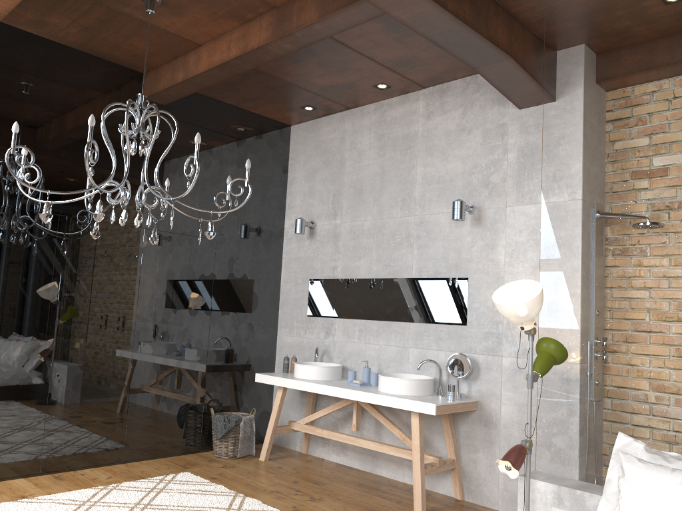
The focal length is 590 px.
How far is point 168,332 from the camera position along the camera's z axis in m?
5.29

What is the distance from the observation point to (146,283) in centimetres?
516

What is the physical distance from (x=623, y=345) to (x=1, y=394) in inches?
165

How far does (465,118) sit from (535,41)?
89cm

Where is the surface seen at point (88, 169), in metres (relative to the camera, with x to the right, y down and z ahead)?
(-1.33, -0.45, 3.10)

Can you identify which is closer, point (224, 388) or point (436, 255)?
point (436, 255)

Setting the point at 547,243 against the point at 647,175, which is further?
the point at 547,243

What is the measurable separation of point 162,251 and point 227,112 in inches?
61.1

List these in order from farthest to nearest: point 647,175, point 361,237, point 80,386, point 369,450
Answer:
point 361,237, point 369,450, point 80,386, point 647,175

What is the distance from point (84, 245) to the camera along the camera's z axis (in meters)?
4.78

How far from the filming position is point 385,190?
537 cm

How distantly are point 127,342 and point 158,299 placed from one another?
0.46 m

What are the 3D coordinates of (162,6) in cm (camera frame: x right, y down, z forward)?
(-122, -170, 403)

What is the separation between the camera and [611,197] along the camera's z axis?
3340 millimetres

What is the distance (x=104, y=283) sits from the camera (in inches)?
192

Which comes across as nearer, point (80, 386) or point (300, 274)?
point (80, 386)

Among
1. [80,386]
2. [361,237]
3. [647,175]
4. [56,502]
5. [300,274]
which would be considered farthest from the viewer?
[300,274]

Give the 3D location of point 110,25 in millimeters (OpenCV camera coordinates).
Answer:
(-1697, -1692, 4344)

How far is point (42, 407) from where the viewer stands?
4.51 meters

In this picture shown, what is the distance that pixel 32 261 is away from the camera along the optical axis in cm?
450

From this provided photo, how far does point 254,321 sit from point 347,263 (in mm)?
1179

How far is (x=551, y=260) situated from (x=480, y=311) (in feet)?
3.61

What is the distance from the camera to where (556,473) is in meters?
3.38
